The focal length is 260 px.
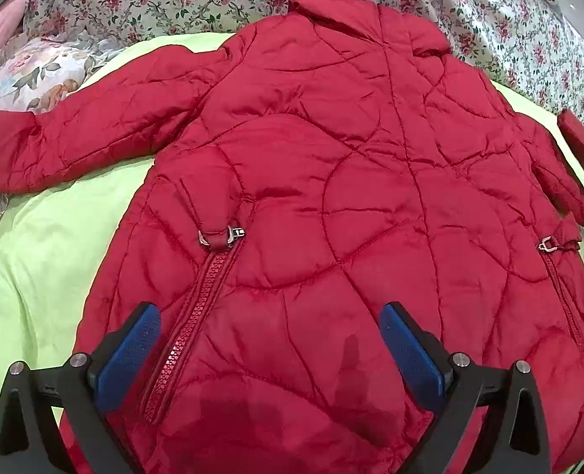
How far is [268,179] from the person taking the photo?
18.9 centimetres

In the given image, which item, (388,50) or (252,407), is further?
(388,50)

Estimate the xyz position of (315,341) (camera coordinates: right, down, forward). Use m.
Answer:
(0.014, 0.059, 0.141)

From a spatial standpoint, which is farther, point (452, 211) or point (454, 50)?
point (454, 50)

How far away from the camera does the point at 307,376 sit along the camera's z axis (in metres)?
0.13

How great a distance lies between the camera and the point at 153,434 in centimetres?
10.0

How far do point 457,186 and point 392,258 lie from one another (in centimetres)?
11.6

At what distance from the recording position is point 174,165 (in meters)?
0.19

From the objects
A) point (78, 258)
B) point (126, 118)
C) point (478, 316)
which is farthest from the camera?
point (126, 118)

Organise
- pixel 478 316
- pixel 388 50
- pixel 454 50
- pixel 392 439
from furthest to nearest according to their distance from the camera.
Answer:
pixel 454 50 → pixel 388 50 → pixel 478 316 → pixel 392 439

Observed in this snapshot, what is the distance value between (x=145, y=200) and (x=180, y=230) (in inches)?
1.68

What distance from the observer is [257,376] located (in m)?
0.13

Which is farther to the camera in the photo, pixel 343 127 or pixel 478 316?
pixel 343 127

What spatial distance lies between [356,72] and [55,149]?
1.196 feet

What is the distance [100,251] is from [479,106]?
459 millimetres

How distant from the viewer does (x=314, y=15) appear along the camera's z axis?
0.825 feet

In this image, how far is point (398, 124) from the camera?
9.05 inches

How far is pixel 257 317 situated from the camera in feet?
0.48

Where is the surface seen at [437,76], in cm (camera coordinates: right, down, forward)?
(19.7, -20.7, 25.8)

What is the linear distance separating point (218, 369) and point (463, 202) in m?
0.23

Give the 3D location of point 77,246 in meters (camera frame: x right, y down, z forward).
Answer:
(-0.193, 0.010, 0.179)

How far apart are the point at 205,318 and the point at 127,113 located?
21.9 cm

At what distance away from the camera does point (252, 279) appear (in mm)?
158
